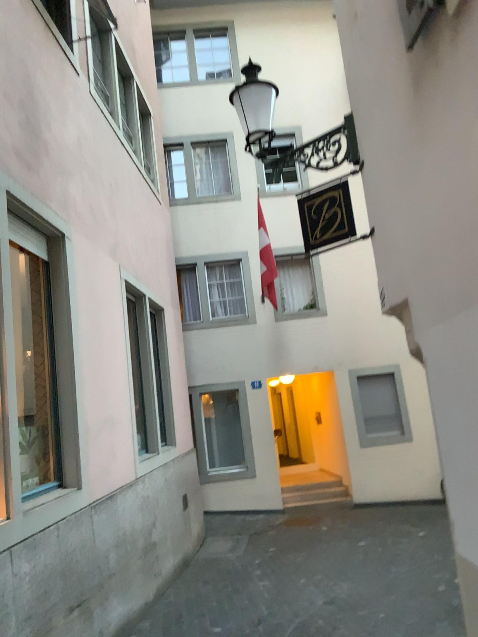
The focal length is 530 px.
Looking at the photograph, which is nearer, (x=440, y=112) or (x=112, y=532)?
(x=440, y=112)

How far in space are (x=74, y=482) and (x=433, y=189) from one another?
333 centimetres

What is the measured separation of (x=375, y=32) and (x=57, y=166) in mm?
2652

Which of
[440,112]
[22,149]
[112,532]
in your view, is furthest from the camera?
[112,532]

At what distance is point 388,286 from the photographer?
3658mm

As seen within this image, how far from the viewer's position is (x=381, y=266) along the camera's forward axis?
370 cm

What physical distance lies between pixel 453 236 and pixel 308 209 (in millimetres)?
2124

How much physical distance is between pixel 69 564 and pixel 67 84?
409cm

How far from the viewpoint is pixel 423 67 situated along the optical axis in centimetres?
270

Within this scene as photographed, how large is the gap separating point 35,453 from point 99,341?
141 cm

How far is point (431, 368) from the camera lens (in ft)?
10.1

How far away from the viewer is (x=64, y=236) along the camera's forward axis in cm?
434

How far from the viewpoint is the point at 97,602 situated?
4.06m

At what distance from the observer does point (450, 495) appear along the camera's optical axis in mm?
2984

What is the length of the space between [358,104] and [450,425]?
2526 millimetres

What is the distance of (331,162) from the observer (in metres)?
4.55

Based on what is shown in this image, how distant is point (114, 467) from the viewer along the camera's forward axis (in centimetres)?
488

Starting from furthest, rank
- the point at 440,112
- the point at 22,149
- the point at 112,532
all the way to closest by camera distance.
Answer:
the point at 112,532 > the point at 22,149 > the point at 440,112

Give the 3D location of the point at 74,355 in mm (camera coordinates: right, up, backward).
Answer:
(-1334, -362, -4328)

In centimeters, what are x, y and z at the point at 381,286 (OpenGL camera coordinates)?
(100, 18, -371)

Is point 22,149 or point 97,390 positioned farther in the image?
point 97,390

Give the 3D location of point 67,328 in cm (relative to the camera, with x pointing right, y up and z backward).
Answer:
(-138, -14, -429)
